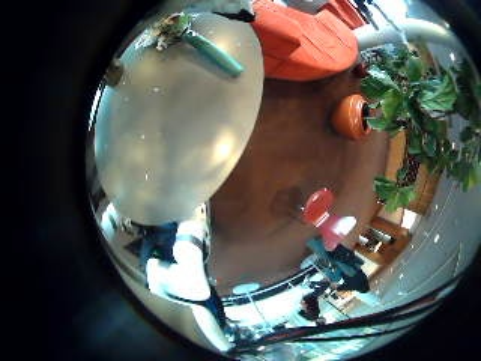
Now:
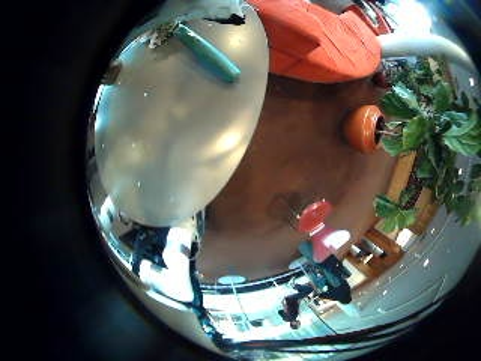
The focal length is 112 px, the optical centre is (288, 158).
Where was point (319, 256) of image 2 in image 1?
[330, 245]
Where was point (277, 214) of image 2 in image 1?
[281, 212]
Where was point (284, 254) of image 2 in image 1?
[295, 253]
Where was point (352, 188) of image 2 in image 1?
[350, 178]
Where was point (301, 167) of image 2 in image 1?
[297, 162]
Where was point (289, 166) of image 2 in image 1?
[286, 162]
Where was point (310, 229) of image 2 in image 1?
[316, 220]
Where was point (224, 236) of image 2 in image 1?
[232, 243]
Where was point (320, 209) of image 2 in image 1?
[323, 197]
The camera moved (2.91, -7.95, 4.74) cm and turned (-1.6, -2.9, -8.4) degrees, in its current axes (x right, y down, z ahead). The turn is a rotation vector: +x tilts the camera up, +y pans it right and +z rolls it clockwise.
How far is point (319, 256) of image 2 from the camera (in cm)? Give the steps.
Same point in image 1: (330, 245)
Lens distortion: too large to triangulate
Depth by eye: about 89.3 cm
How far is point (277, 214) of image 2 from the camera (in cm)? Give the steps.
Same point in image 1: (281, 212)
Lens distortion: small
With the camera's turn undone = (281, 212) rotated by (1.6, 2.9, 8.4) degrees = (279, 207)
Shift in y = 207 - 214 = -7 px, too small to triangulate
Depth by eye: about 141.2 cm
